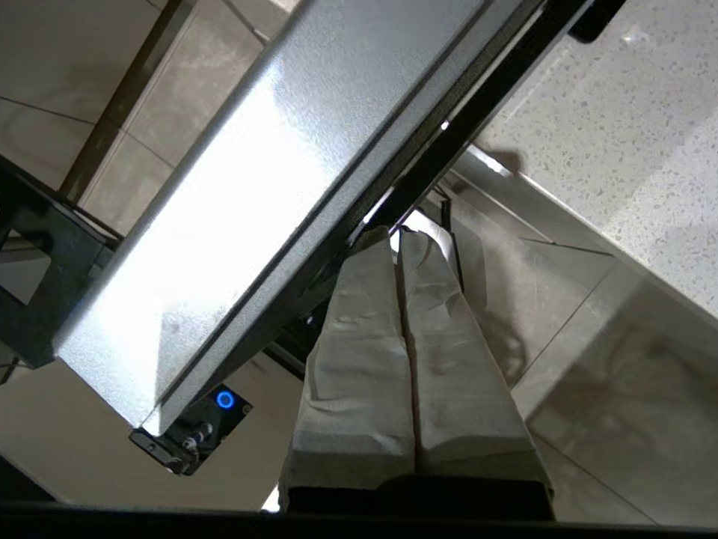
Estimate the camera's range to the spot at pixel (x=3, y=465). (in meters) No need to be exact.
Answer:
0.21 meters.
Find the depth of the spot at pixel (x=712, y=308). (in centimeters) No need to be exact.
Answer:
34 centimeters.
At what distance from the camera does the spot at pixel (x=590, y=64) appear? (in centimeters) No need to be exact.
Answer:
33 centimeters.
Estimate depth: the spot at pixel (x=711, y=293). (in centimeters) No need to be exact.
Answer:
34 centimeters.
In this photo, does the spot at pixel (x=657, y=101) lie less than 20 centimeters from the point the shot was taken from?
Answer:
Nope.
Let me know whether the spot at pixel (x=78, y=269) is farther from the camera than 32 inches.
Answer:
Nope.
